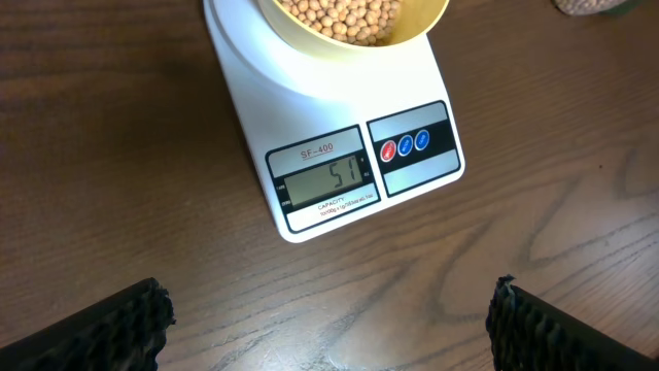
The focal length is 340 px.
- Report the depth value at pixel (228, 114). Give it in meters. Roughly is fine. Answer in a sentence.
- The estimated depth of pixel (228, 114) from the camera is 0.23 m.
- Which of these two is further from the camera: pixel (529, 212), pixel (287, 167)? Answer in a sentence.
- From the camera's viewpoint, the farther of pixel (529, 212) and pixel (287, 167) is pixel (529, 212).
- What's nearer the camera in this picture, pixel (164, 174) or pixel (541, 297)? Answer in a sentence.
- Of pixel (164, 174) and pixel (541, 297), the lower depth value goes to pixel (164, 174).
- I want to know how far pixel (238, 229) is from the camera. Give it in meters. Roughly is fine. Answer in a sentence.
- Pixel (238, 229) appears at a camera distance of 0.22 m.
